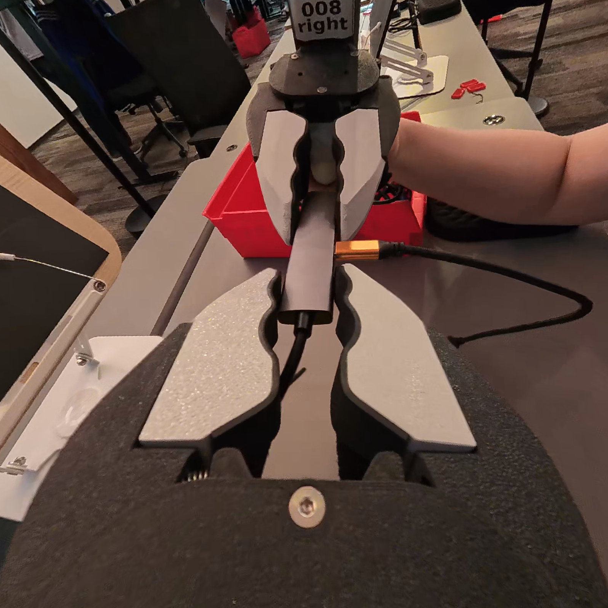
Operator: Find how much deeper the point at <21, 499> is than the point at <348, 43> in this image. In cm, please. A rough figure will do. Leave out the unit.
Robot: 16
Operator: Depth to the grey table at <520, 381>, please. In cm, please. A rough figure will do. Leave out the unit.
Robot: 29
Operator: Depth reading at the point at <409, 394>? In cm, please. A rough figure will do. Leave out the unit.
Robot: 7
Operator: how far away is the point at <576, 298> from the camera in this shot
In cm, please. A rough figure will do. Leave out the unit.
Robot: 29
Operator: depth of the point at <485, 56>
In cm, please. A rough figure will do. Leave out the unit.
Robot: 76
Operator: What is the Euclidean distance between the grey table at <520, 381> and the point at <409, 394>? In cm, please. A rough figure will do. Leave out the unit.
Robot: 29
